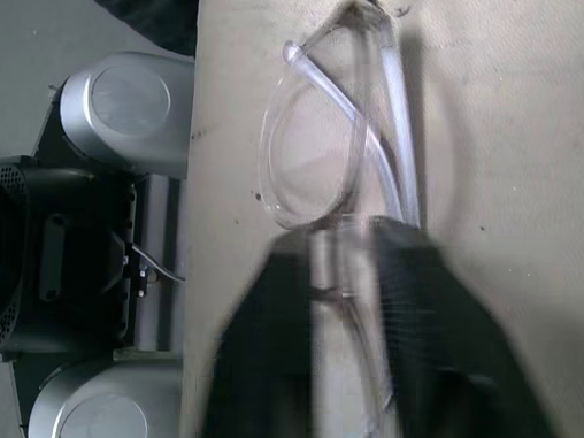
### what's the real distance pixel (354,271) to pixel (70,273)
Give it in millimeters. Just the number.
264

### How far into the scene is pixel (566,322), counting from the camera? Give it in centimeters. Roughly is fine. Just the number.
9

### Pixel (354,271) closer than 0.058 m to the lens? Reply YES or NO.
NO

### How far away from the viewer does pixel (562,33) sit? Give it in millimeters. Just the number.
101

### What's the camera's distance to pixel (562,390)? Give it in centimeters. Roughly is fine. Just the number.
9

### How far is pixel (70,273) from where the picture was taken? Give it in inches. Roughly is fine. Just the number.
12

